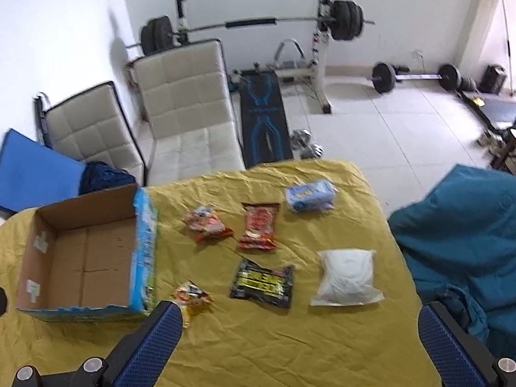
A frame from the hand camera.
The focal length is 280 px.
Checking the yellow snack bag near (194,297) against the blue tissue pack near (309,196), the one with less depth is the yellow snack bag.
From the viewpoint of this photo, the teal beanbag near (482,241) is 585 millimetres away.
Given the yellow-covered table near (293,370) and the orange bag near (206,224), the farther one from the lens is the orange bag.
distance from the empty cardboard box near (86,260) to the blue tissue pack near (309,196) is roughly 534 millimetres
